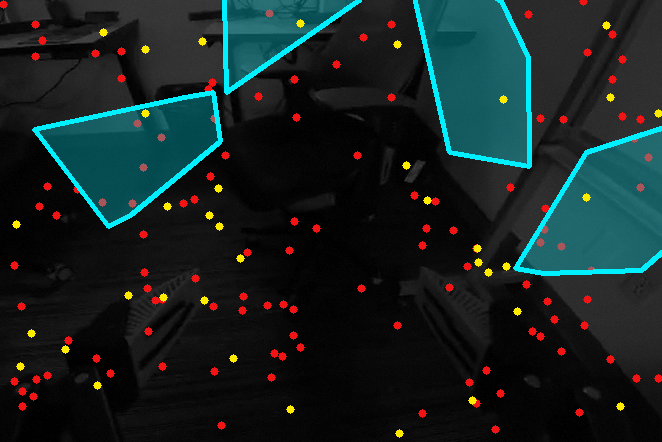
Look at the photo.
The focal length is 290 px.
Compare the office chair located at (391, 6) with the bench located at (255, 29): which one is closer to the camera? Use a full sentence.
Between the office chair located at (391, 6) and the bench located at (255, 29), the lens is nearest to the office chair.
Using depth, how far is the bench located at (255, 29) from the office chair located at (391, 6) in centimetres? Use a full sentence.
The segment joining the bench located at (255, 29) and the office chair located at (391, 6) has a length of 76 centimeters.
